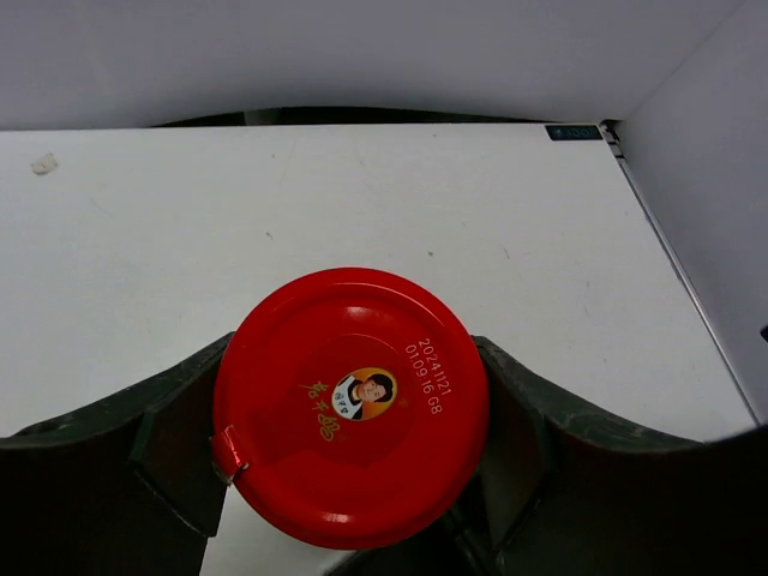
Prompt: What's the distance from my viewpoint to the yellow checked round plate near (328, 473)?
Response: Can't see any yellow checked round plate

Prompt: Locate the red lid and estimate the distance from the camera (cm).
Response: (351, 402), 11 centimetres

